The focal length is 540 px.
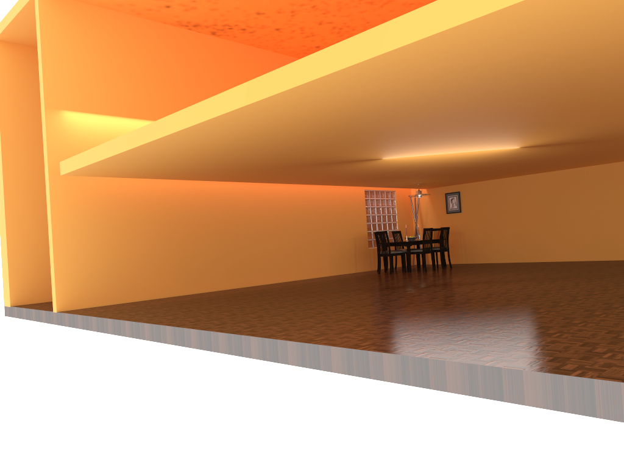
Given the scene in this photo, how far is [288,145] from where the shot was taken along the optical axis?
5.71 m

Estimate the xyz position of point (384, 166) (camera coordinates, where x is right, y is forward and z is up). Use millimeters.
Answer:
(1060, 7864, 989)

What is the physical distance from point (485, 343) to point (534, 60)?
5.86ft

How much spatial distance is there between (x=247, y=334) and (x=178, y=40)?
235 inches

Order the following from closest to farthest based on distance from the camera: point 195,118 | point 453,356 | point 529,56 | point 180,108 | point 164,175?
point 453,356 < point 529,56 < point 195,118 < point 164,175 < point 180,108

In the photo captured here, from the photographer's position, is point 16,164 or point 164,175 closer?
point 164,175

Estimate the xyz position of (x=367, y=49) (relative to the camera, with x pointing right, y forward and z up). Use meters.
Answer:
(0.33, 3.15, 1.08)

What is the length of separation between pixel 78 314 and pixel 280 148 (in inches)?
126

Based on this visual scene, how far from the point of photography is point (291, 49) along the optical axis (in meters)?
9.77

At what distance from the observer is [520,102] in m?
4.47

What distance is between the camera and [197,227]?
8512 mm

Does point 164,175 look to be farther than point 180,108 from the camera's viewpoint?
No

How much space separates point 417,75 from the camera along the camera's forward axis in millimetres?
3545

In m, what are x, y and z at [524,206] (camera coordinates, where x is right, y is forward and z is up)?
(4.20, 10.66, 0.53)

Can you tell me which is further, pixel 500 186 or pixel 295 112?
pixel 500 186

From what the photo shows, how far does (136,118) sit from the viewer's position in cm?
792

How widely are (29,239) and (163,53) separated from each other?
3.65m

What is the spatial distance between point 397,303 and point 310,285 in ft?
10.5

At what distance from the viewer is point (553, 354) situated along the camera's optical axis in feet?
9.27

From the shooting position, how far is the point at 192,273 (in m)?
8.41

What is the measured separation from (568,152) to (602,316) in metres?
4.49

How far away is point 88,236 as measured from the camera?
24.0 feet

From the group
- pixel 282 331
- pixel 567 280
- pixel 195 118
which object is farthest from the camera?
pixel 567 280
